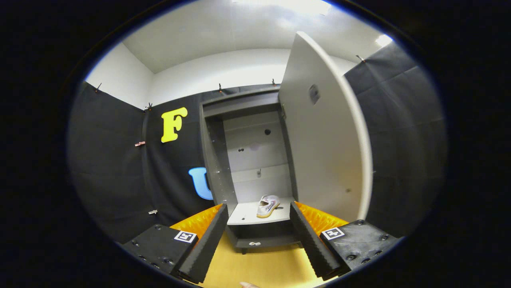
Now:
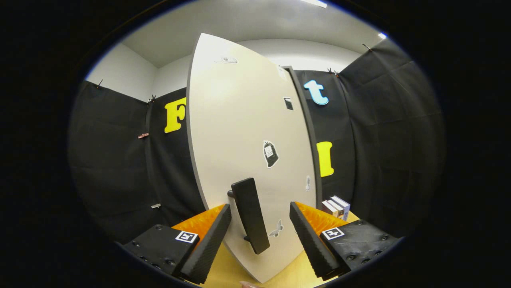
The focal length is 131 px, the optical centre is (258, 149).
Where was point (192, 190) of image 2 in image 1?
[188, 198]
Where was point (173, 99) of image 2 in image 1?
[170, 108]
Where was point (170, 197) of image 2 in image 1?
[167, 203]
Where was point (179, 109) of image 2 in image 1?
[175, 119]
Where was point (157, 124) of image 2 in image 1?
[154, 133]
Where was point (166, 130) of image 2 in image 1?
[162, 140]
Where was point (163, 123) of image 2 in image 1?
[160, 132]
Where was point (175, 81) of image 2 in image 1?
[172, 88]
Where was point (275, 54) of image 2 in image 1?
[270, 67]
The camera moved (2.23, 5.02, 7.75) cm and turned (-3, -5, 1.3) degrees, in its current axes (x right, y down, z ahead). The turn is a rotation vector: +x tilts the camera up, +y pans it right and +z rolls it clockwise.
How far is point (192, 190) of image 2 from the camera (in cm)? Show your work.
Match in image 1: (188, 198)
Lens distortion: too large to triangulate
Depth by eye: about 77.5 cm
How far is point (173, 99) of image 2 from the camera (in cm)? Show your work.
Match in image 1: (170, 108)
Lens distortion: too large to triangulate
Depth by eye: about 83.7 cm
